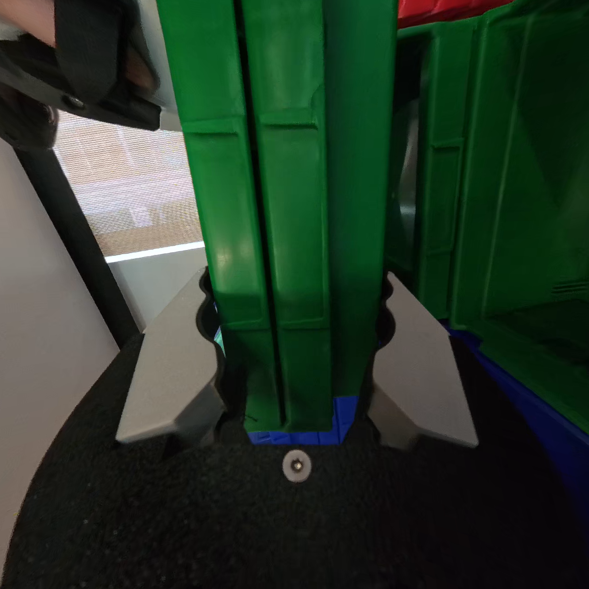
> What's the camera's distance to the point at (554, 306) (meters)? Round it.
Looks like 0.21 meters.
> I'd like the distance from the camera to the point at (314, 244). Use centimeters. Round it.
It's roughly 10 centimeters from the lens.
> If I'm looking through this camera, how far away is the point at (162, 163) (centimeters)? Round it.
Depth: 49 centimeters.
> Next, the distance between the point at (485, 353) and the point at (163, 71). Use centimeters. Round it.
About 26 centimeters.
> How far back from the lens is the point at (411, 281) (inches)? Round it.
It's about 8 inches away.
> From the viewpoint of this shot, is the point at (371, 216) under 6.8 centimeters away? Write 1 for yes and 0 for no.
0
